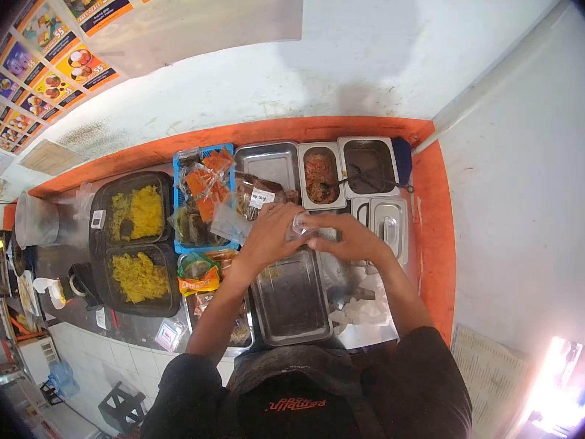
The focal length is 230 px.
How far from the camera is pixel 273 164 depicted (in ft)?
2.21

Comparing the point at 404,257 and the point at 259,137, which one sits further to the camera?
the point at 259,137

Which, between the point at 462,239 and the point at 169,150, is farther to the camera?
the point at 169,150

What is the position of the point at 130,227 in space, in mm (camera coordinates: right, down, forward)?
(-530, 29, 595)

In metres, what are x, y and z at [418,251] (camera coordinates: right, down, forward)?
(0.434, 0.115, 0.690)

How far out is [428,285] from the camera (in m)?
0.62

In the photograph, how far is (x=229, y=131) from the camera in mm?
546

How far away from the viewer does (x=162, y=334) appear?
1.975 ft

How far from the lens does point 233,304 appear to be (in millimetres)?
373

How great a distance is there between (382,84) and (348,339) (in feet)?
7.11

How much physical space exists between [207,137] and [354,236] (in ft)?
1.53

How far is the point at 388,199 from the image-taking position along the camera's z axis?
1.776 feet

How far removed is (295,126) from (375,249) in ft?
1.26

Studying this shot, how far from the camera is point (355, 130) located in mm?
595

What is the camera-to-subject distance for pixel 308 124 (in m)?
0.56

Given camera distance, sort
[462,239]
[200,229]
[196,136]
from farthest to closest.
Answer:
[200,229], [196,136], [462,239]

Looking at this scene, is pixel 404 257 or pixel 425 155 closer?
pixel 404 257

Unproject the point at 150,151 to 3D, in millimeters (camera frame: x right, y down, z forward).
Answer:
(-450, -208, 583)

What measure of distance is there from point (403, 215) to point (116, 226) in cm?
92.7

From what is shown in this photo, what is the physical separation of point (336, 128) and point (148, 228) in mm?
645

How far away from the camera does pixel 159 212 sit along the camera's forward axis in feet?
2.03

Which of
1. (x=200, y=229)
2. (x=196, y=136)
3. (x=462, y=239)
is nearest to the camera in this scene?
(x=462, y=239)

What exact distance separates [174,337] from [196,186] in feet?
1.67
